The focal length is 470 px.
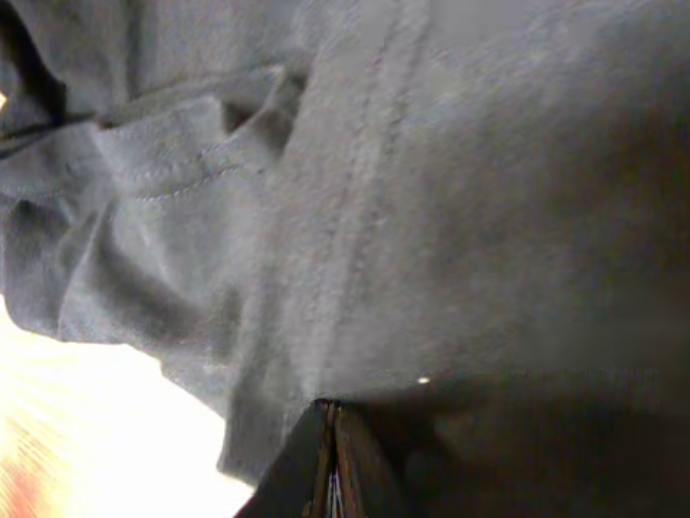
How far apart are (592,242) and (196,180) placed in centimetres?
8.6

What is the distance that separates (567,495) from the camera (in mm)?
83

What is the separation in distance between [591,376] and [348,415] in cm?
4.2

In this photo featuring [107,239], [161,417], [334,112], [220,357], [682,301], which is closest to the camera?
[682,301]

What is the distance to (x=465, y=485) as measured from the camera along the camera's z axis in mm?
91

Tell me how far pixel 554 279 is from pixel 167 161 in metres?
0.087

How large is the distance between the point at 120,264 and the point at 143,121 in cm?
5.4

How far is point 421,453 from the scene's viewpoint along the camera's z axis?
0.095 meters

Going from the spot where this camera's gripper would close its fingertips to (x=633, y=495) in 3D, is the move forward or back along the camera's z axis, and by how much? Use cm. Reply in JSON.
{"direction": "back", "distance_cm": 1.8}

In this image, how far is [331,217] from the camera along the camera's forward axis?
97mm

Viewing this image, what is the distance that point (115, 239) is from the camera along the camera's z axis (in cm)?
14.4

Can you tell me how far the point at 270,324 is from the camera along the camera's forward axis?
0.353 feet

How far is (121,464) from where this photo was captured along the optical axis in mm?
204

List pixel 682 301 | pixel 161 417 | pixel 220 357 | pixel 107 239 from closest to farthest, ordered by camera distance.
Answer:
pixel 682 301
pixel 220 357
pixel 107 239
pixel 161 417

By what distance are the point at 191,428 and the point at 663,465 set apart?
145 millimetres

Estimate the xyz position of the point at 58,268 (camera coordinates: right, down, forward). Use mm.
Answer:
(-97, 3, 154)

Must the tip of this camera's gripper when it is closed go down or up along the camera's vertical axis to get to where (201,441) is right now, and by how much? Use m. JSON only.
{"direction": "down", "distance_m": 0.031}

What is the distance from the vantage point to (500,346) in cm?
8.4

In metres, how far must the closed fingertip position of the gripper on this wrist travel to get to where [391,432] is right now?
0.012

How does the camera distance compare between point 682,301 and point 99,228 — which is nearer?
point 682,301

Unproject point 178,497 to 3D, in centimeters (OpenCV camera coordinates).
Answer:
(-6.5, 9.4, 18.1)

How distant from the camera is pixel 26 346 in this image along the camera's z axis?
0.800 ft

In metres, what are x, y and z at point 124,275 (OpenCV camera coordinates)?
(-0.066, 0.005, 0.138)

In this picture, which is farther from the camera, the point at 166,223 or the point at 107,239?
the point at 107,239

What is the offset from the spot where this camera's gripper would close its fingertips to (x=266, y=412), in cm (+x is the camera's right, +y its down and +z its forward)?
(-1.6, 0.2, 1.5)

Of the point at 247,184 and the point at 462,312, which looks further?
the point at 247,184

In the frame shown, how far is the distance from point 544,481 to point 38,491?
297 millimetres
